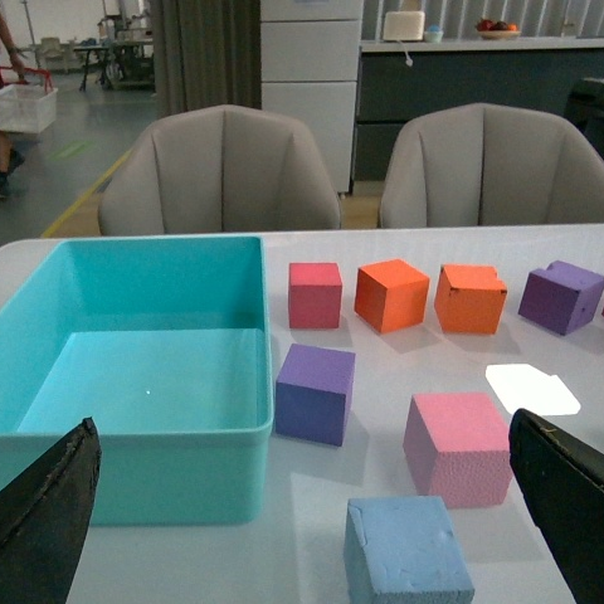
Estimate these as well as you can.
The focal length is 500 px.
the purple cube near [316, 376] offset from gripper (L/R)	5 cm right.
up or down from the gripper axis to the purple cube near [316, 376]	Down.
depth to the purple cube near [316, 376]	41 cm.
